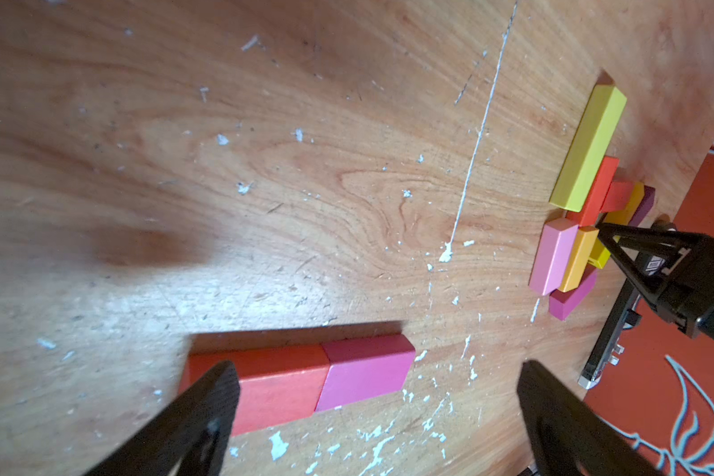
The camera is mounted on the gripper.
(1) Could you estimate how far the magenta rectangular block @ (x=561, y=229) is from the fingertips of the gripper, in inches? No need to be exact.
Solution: 8
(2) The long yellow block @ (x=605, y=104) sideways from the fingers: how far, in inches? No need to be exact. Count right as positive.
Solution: 7
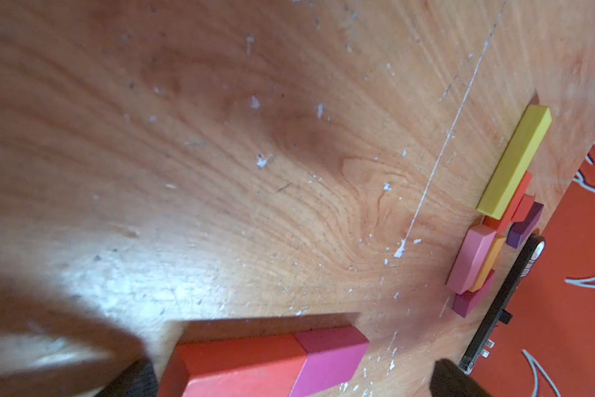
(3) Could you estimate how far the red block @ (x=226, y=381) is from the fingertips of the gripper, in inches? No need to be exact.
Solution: 1
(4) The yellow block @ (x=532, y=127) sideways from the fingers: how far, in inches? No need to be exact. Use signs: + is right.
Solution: 8
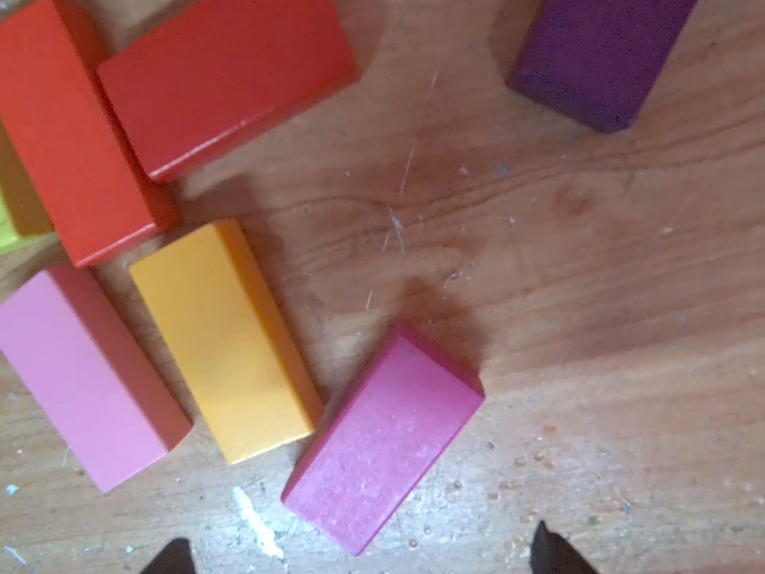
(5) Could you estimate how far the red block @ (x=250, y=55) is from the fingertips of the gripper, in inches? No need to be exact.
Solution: 4
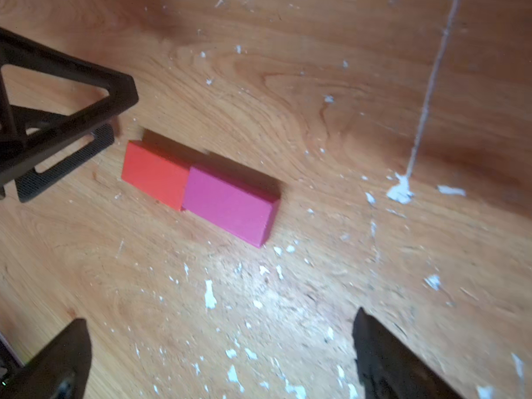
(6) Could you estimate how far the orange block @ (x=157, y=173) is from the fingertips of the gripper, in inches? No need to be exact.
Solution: 5
